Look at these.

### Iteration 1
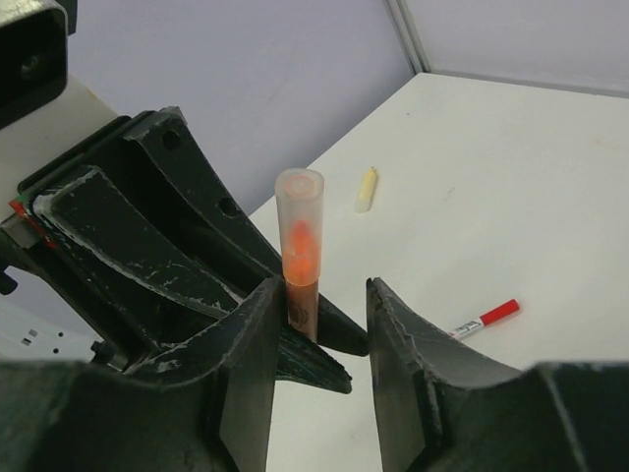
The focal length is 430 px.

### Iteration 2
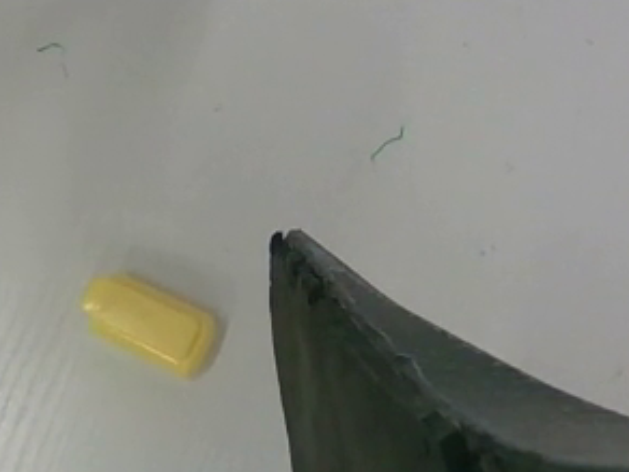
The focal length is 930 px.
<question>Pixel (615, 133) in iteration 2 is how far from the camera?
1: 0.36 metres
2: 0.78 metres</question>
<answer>1</answer>

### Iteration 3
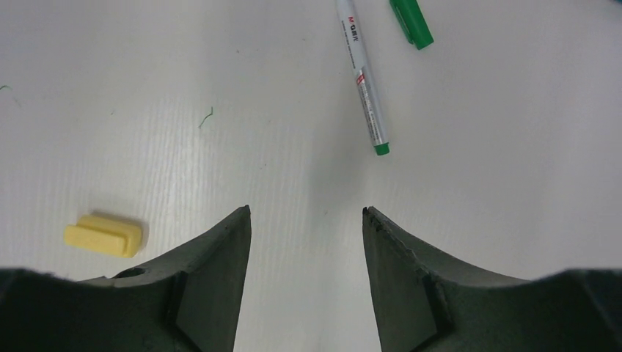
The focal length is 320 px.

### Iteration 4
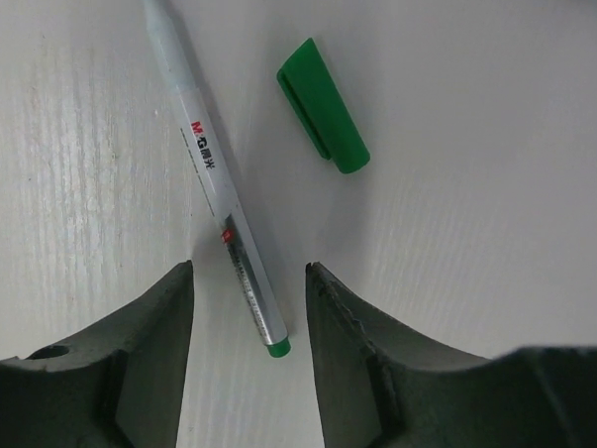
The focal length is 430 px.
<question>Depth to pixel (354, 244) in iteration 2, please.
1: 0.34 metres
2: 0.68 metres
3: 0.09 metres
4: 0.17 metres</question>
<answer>1</answer>

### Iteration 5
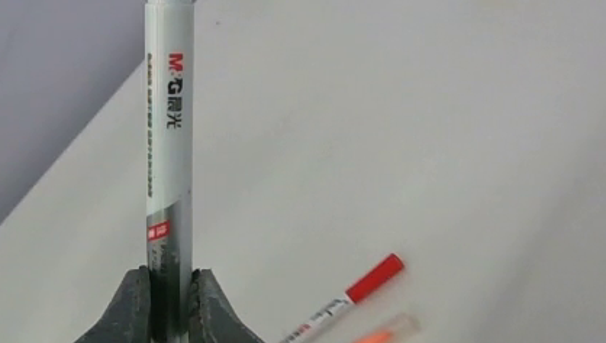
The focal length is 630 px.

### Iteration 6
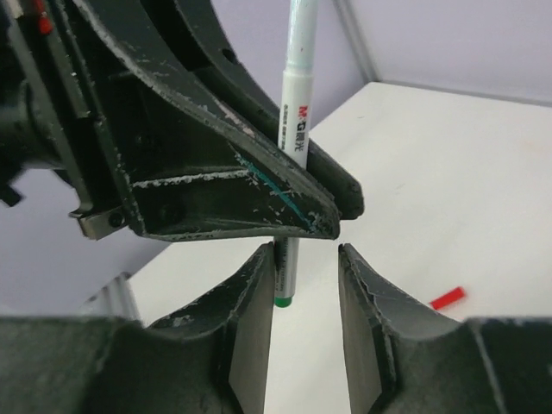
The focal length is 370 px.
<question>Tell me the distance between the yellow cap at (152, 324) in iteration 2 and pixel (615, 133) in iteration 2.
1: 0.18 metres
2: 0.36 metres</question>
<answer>1</answer>
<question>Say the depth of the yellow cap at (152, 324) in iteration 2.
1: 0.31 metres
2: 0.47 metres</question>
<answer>1</answer>
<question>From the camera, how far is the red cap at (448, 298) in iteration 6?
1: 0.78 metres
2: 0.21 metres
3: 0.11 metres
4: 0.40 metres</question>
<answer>4</answer>
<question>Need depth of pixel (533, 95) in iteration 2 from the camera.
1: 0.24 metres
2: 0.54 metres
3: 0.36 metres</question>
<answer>3</answer>
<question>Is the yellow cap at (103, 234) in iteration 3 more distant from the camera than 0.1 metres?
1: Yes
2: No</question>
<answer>1</answer>
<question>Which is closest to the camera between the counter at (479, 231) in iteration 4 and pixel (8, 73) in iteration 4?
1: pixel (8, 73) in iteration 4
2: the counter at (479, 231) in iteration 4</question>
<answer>1</answer>
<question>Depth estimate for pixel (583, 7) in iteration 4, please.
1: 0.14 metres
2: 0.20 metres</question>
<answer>1</answer>
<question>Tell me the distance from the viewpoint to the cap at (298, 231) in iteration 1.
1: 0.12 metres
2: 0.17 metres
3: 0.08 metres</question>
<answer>1</answer>
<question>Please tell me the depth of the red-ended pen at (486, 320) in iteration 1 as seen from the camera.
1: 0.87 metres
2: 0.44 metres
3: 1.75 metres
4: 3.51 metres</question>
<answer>2</answer>
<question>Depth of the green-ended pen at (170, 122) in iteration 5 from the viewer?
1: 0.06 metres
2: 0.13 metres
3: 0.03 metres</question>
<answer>2</answer>
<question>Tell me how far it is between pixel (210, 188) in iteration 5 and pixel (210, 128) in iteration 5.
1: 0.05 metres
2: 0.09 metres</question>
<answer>2</answer>
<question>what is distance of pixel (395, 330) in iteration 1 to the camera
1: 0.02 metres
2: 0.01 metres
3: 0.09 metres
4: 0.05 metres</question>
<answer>3</answer>
